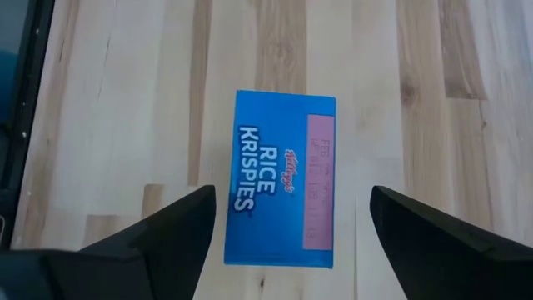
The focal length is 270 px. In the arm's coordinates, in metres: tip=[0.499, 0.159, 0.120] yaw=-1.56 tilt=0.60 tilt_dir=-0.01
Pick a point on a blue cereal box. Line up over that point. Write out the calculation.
Blue cereal box: pixel (280, 209)
Going straight down, the gripper lands at: (294, 198)
Offset right in the picture ≈ -0.006 m
Offset up in the picture ≈ -0.004 m
Picture right, in the arm's axes = (cos(yaw), sin(yaw)) = (cos(-1.56), sin(-1.56)) = (0.011, -1.000)
Picture up, in the arm's axes = (-sin(yaw), cos(yaw)) = (1.000, 0.011)
Move = offset right × picture right + offset up × picture up = -0.006 × (0.011, -1.000) + (-0.004) × (1.000, 0.011) = (-0.004, 0.006) m
New position = tip + move = (0.499, 0.159) + (-0.004, 0.006) = (0.495, 0.165) m
Length of the move = √((-0.004)² + 0.006²) = 0.007 m
Lined up already (within 0.02 m)? 0.007 < 0.02, so yes
